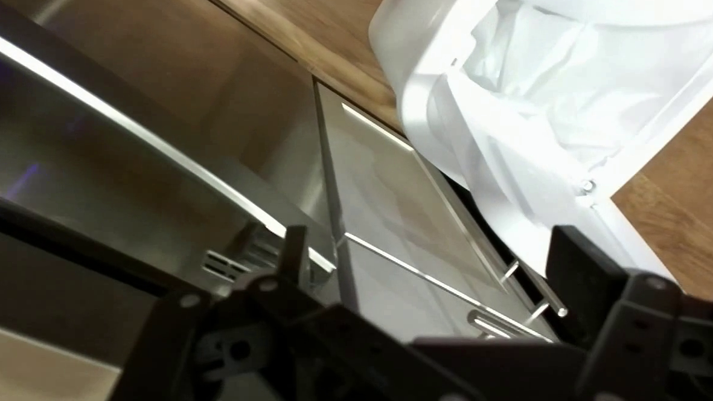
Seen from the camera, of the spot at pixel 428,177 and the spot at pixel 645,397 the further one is the spot at pixel 428,177.
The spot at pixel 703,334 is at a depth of 11 centimetres.
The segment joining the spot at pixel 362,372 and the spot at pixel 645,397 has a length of 5 centimetres.
